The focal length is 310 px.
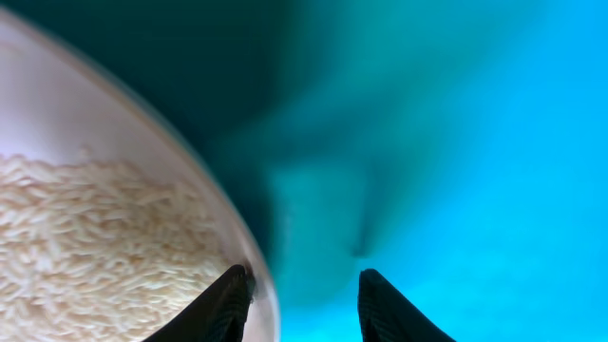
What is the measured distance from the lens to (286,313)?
0.380 ft

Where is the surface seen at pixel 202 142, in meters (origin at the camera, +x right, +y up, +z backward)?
(-0.027, 0.008, -0.080)

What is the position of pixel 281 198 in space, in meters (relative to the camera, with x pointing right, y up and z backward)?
(-0.007, -0.008, -0.089)

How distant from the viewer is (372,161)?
0.085 metres

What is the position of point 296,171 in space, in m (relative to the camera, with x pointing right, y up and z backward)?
(-0.002, 0.000, -0.086)

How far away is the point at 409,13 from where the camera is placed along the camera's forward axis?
0.217 feet

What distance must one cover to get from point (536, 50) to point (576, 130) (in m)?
0.030

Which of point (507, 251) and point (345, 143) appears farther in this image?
point (507, 251)

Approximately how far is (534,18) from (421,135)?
35 millimetres

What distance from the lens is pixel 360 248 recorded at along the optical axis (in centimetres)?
10.2

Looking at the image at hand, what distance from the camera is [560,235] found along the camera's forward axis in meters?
0.109

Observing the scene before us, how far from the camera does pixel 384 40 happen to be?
0.069 meters

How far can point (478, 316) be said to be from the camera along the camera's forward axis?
0.131 m

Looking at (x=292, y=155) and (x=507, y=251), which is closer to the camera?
(x=292, y=155)

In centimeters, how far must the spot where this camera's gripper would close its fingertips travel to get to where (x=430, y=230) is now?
4.5

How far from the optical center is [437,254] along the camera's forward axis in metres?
0.107

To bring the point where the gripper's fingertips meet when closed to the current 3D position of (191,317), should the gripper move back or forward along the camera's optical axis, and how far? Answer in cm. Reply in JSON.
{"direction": "back", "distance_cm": 3.3}

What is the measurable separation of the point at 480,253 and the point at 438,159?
4.7 cm

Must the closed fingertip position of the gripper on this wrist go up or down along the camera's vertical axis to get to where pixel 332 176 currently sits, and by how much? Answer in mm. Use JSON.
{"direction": "up", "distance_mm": 33}

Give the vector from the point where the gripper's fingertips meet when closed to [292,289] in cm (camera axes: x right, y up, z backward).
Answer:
(-0.4, -0.8, -1.4)

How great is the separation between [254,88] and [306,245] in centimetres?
5.2

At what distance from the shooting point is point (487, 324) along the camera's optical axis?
13.5cm

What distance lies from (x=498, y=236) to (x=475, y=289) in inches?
1.11

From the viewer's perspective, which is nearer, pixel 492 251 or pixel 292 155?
pixel 292 155
